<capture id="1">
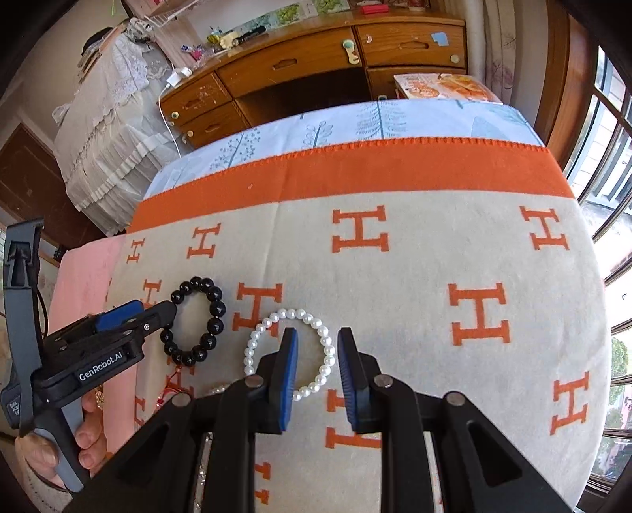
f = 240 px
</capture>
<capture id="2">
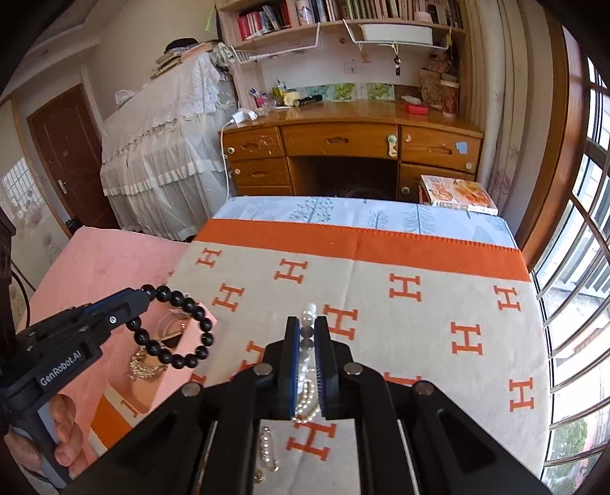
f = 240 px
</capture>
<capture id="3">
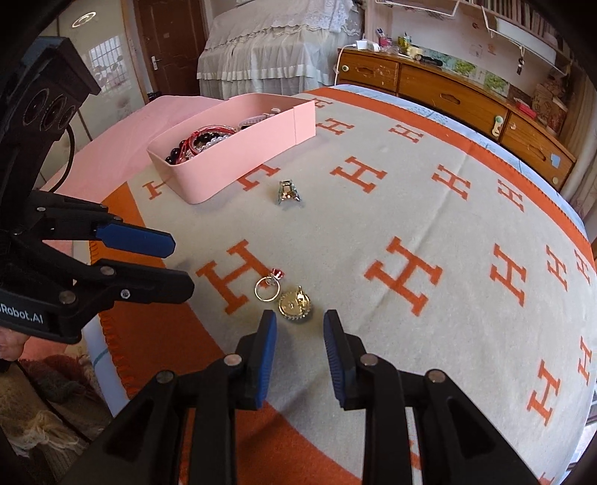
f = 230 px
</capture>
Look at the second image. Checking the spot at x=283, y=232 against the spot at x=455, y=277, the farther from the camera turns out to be the spot at x=283, y=232.
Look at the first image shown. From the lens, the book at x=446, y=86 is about 385 mm away.
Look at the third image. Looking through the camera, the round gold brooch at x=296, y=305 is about 134 mm away.
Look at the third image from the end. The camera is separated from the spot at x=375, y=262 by 179 mm.
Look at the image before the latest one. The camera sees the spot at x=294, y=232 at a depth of 425 mm.
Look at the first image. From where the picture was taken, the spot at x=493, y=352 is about 125 mm away.
